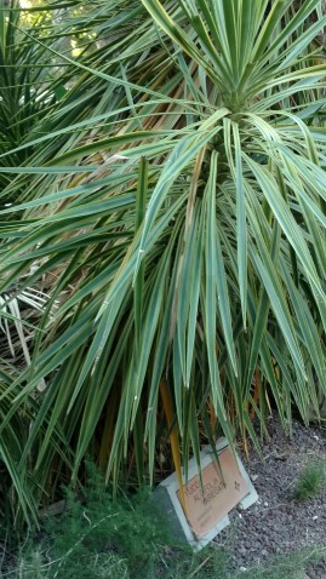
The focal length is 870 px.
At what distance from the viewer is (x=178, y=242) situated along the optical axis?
2.02 meters

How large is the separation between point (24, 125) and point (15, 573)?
182 centimetres

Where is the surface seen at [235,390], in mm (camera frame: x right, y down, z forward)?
(162, 225, 1944)

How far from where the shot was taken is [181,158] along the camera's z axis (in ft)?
5.68

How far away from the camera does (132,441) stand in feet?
8.01

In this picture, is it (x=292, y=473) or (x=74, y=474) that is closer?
(x=74, y=474)

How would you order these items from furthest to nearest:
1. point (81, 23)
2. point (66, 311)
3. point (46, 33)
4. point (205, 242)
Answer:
point (46, 33), point (81, 23), point (66, 311), point (205, 242)

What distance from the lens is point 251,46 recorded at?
6.46ft

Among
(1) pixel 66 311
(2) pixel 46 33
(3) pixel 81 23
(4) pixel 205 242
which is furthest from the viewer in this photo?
(2) pixel 46 33

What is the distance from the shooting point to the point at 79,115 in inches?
105

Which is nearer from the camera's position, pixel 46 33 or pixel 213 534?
pixel 213 534

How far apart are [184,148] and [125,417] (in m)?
0.60

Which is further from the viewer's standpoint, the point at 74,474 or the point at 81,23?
the point at 81,23

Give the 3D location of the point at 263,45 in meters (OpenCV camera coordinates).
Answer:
(0.23, -0.56, 1.95)

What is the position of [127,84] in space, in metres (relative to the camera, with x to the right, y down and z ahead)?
(-0.08, -0.47, 1.99)

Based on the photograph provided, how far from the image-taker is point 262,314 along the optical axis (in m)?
1.87

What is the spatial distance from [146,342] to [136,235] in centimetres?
23

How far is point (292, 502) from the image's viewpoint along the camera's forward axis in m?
2.65

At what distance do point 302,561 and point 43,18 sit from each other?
219cm

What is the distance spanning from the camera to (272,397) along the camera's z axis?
304cm

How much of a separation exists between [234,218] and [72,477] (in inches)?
29.0

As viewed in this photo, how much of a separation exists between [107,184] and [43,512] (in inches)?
33.8

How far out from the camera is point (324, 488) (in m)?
2.74
